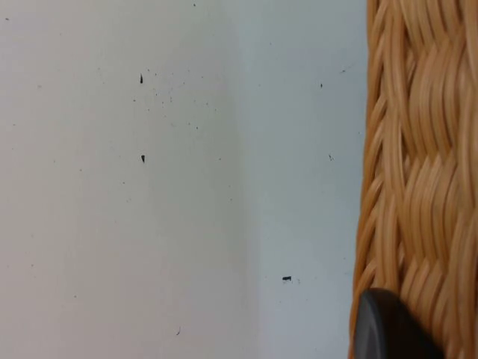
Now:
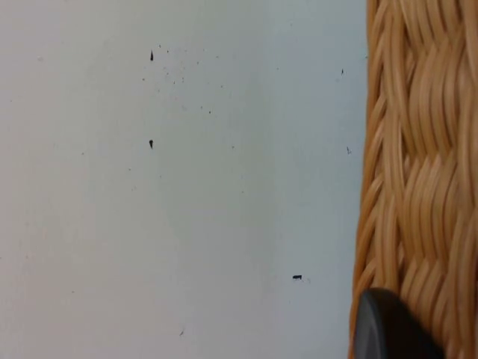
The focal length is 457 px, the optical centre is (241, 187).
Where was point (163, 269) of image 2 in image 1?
[157, 274]
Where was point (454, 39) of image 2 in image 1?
moved
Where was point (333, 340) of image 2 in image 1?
[324, 339]
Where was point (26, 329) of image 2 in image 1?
[32, 332]
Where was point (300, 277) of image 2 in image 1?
[290, 278]
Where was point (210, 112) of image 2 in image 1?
[197, 128]
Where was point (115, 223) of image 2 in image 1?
[111, 232]
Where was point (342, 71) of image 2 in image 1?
[322, 85]
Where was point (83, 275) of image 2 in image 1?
[83, 281]
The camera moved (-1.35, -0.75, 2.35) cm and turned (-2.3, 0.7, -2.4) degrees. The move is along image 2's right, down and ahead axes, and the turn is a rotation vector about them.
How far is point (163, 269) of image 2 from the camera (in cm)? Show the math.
Match in image 1: (157, 274)
Lens distortion: small
Corrected for the turn = (157, 274) rotated by (2.3, -0.7, 2.4) degrees = (149, 252)
Disparity in y = 252 - 269 = -17 px
Pixels from centre = 252 - 187 = 65 px
Depth = (focal length * move down - pixels from centre * move ahead) / disparity = (457 * (-0.75) - 65 * 2.35) / (-17) = (-342.75 - 152.75) / (-17) = -495.5 / (-17) = 29.1 cm
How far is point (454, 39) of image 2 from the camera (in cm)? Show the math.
Match in image 1: it moved, so can't triangulate
Depth by eye ~ 10.9 cm
